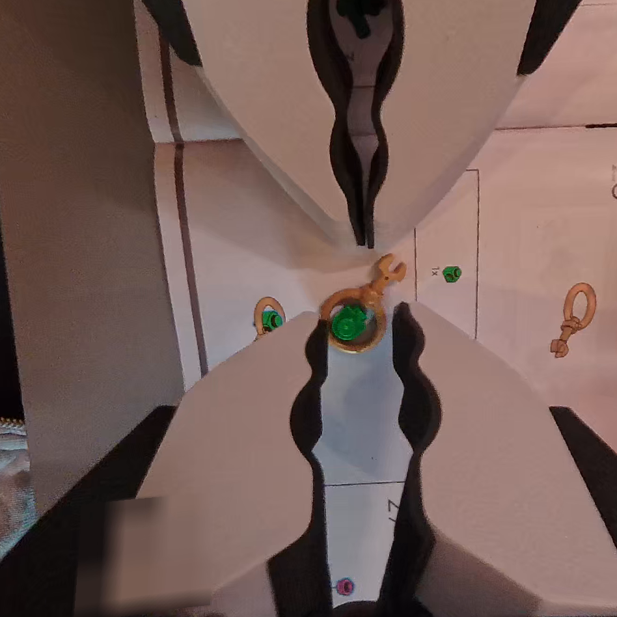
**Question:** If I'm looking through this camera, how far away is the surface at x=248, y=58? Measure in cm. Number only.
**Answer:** 10.1

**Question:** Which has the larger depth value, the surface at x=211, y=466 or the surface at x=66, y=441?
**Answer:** surface at x=66, y=441

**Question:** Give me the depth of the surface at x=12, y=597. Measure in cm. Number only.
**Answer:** 6.5

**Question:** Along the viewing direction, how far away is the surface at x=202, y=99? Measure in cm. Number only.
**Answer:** 15.0

